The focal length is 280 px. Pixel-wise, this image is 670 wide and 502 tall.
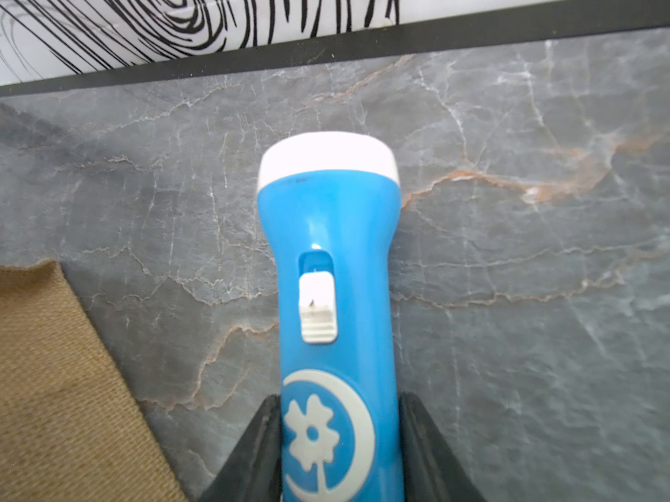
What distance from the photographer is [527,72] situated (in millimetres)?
109

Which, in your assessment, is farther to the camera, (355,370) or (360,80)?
(360,80)

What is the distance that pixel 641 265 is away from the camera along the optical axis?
0.278 ft

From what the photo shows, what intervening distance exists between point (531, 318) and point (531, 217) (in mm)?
33

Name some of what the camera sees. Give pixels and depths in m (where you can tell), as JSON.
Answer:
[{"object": "blue flashlight", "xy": [331, 244]}, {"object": "table", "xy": [557, 304], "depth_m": 0.090}]

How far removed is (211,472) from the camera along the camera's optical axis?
0.12 metres

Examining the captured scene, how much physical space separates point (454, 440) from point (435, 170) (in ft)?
0.30

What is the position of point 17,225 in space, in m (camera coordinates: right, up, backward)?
(-0.233, 0.018, -0.211)

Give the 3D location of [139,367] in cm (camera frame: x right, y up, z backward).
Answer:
(-9.8, -5.5, -14.3)

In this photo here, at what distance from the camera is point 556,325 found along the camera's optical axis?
89 millimetres

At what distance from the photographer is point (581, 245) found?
0.298 ft

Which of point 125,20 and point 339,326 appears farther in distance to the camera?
point 125,20

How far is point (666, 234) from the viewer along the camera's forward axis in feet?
0.28

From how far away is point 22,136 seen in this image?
23.9 cm

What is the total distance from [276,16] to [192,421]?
216mm

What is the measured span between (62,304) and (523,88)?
24.6 cm

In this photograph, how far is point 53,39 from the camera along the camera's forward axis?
24.4cm
